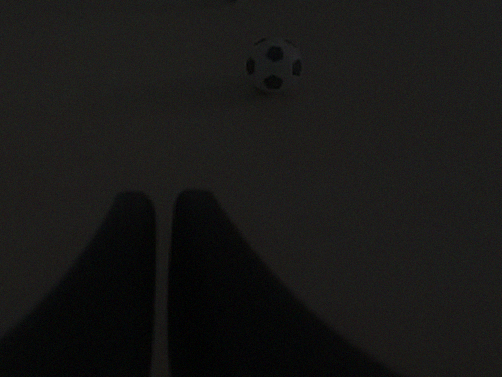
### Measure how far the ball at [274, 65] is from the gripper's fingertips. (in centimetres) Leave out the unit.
36.5

